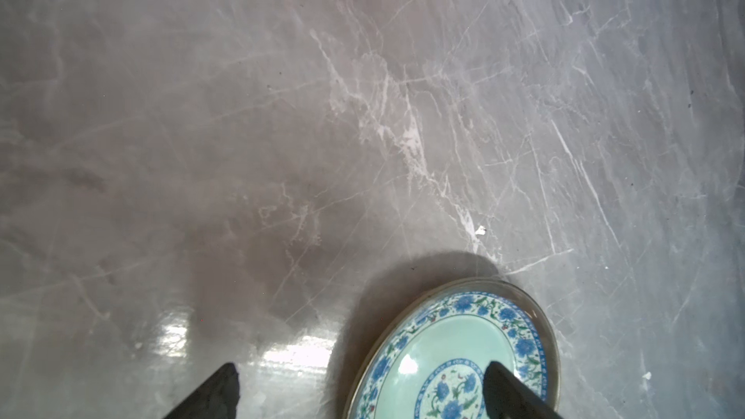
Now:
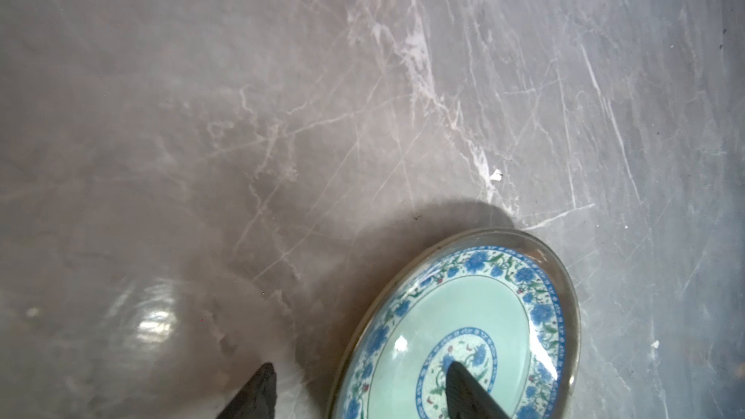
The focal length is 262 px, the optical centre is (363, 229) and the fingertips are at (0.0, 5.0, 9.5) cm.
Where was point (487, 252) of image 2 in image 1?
[472, 296]
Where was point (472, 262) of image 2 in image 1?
[460, 303]
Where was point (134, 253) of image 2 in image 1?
[206, 302]
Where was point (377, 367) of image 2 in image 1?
[381, 391]
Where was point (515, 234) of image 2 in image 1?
[494, 282]
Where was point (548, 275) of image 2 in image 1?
[527, 315]
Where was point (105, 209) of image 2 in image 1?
[189, 272]
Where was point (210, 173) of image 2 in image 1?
[259, 243]
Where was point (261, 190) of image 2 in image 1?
[294, 253]
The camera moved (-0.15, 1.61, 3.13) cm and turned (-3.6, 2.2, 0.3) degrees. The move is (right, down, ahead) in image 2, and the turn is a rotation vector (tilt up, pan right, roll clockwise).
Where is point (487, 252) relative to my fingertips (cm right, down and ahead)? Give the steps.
In image 1: (472, 296)
Lens distortion: small
With the camera's turn undone = (472, 296) rotated by (3.6, -2.2, -0.3) degrees = (459, 277)
Disparity in x = 459 - 487 = -28 px
Pixels from centre = 459 - 363 = 96 px
Depth = (focal length * move right - pixels from centre * move ahead) / disparity = (262 * (-0.15) - 96 * 3.13) / (-28) = (-39.3 - 300.48) / (-28) = -339.78 / (-28) = 12.1 cm
Right of the camera = (x - centre x) * depth / focal length = (487 - 363) * 12.1 / 262 = 5.7 cm
Down from the camera = (y - centre y) * depth / focal length = (252 - 229) * 12.1 / 262 = 1.1 cm
Offset = (right, down, depth) - fingertips = (5.7, 1.1, 12.1) - (0.0, 5.0, 9.5) = (5.7, -3.9, 2.6) cm
If I closed now, would that point be between the fingertips? no
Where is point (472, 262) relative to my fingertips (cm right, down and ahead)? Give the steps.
In image 1: (460, 303)
Lens distortion: small
With the camera's turn undone = (460, 303) rotated by (3.6, -2.2, -0.3) degrees = (448, 284)
Disparity in x = 448 - 472 = -24 px
Pixels from centre = 448 - 363 = 85 px
Depth = (focal length * move right - pixels from centre * move ahead) / disparity = (262 * (-0.15) - 85 * 3.13) / (-24) = (-39.3 - 266.05) / (-24) = -305.35 / (-24) = 12.7 cm
Right of the camera = (x - centre x) * depth / focal length = (472 - 363) * 12.7 / 262 = 5.3 cm
Down from the camera = (y - centre y) * depth / focal length = (262 - 229) * 12.7 / 262 = 1.6 cm
Offset = (right, down, depth) - fingertips = (5.3, 1.6, 12.7) - (0.0, 5.0, 9.5) = (5.3, -3.4, 3.2) cm
If I closed now, would that point be between the fingertips? no
